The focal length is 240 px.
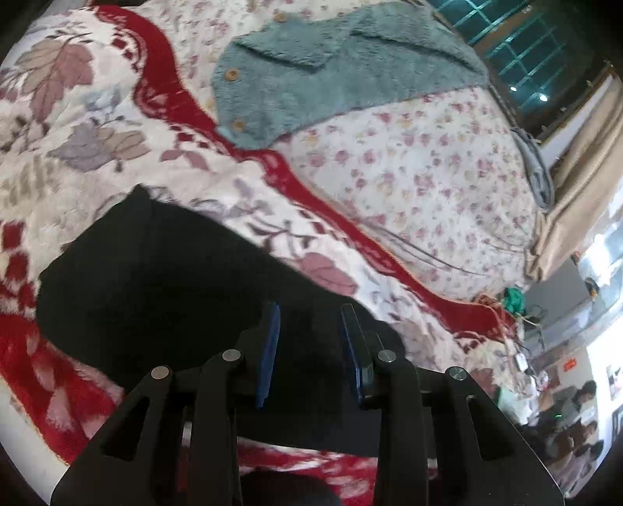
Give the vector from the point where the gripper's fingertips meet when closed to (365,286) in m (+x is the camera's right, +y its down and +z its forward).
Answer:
(0.081, 0.012, 0.205)

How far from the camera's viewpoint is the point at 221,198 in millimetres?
215

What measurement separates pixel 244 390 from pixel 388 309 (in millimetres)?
318

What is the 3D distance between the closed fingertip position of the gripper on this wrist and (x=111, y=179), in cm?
22.1

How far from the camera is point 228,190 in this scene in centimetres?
23.0

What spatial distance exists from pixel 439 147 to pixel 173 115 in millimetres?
579

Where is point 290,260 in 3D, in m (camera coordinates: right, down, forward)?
(-0.020, 0.007, 0.260)

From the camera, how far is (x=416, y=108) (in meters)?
0.439

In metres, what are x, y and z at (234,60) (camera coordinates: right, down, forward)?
(-0.146, -0.383, 0.342)

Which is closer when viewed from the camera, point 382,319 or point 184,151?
point 184,151

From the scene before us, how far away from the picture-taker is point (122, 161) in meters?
0.183

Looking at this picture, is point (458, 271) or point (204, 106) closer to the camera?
point (204, 106)

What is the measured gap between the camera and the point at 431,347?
0.359 metres

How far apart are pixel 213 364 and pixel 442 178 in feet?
2.066

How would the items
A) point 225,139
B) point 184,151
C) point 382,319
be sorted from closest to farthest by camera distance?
point 184,151
point 382,319
point 225,139

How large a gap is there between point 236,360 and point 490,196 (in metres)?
0.757

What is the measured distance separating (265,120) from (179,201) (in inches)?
10.82

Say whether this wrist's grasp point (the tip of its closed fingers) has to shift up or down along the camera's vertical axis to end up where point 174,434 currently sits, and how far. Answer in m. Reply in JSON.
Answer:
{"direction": "down", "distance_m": 0.019}

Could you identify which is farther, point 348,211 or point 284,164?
point 348,211

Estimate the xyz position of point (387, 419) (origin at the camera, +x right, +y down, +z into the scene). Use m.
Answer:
(0.022, 0.046, 0.053)

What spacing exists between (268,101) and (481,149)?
0.551m

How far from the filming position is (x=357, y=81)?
399 mm

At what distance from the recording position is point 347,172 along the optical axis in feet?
1.524

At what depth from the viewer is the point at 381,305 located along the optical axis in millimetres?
343

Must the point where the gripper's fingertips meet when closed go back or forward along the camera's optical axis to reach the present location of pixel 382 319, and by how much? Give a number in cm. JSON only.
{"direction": "forward", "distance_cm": 18.8}

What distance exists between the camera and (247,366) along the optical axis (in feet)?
0.243

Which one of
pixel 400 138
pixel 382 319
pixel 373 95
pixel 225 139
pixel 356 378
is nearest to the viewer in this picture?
pixel 356 378
